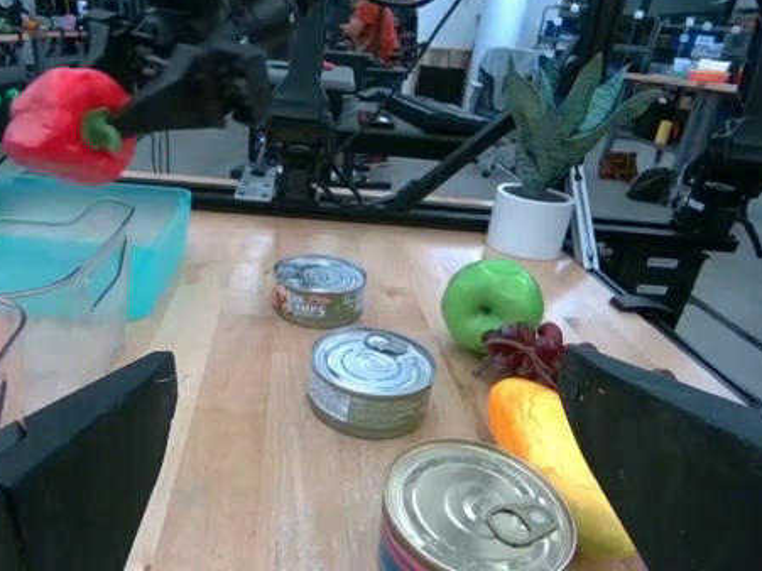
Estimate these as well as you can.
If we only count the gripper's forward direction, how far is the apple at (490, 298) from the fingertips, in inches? Estimated 12.2 in.
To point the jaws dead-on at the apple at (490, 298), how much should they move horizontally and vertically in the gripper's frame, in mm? Move 128 mm right and 114 mm down.
